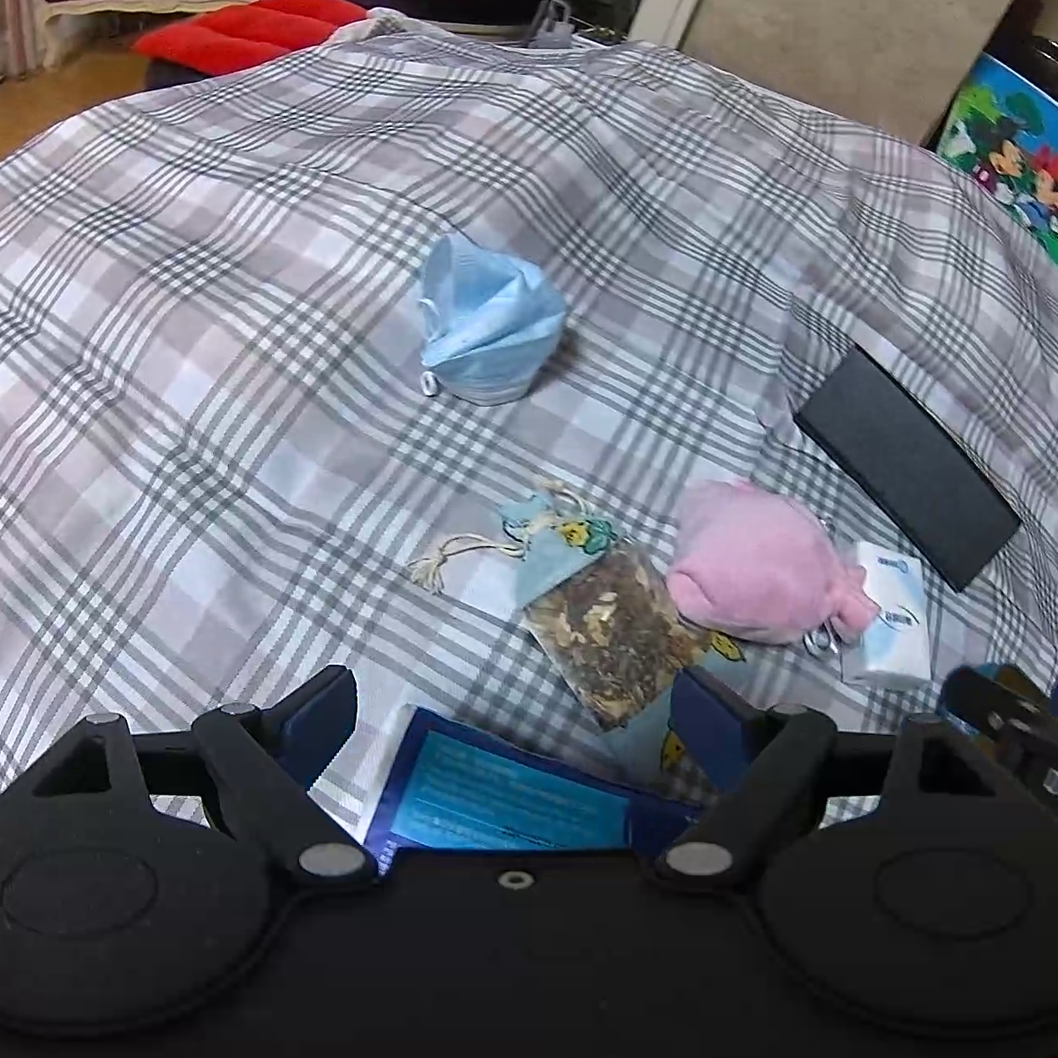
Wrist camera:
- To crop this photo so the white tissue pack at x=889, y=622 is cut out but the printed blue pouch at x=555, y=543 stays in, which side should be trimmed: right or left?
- Right.
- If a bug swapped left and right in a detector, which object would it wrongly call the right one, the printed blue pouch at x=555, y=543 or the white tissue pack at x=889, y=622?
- The printed blue pouch.
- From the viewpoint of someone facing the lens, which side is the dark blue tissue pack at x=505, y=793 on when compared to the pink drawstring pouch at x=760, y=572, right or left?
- Right.
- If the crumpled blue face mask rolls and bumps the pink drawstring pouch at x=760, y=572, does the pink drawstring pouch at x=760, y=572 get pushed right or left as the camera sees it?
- Right.
